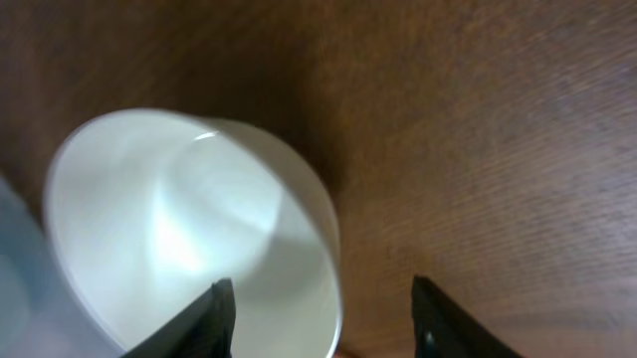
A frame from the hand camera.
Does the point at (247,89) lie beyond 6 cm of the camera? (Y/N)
Y.
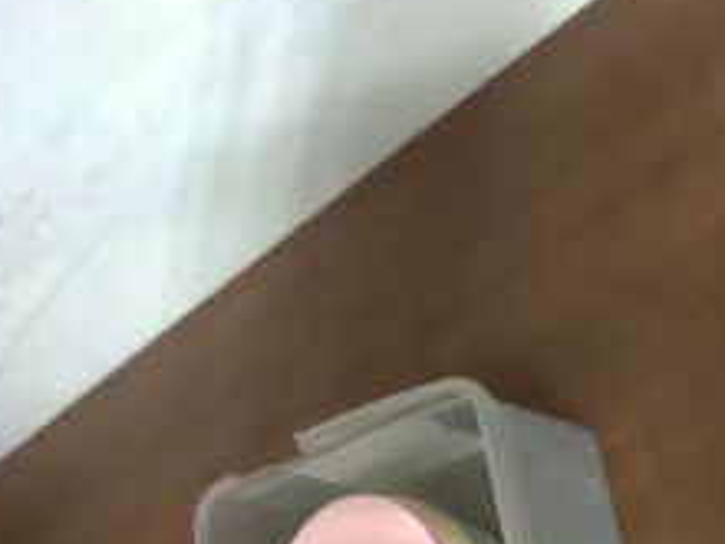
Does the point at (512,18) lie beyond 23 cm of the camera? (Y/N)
Y.
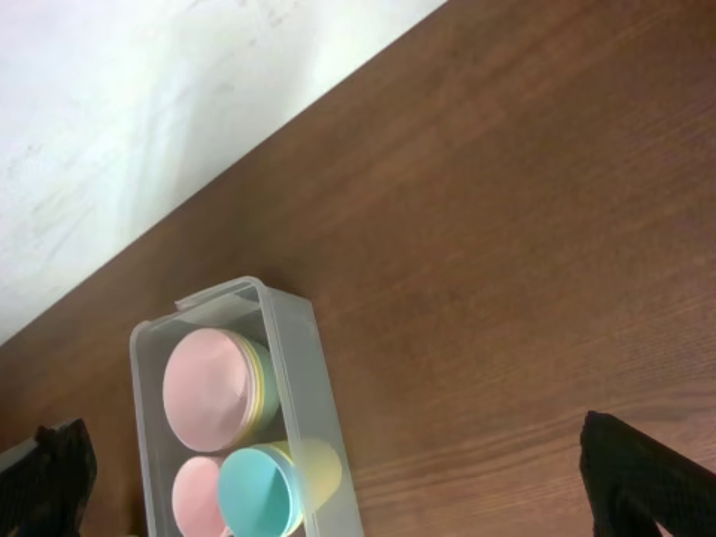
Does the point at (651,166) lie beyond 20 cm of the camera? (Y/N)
Y.
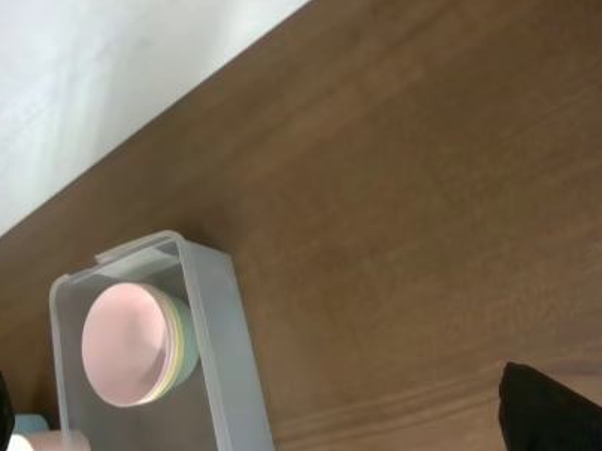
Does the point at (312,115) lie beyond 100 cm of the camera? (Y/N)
N.
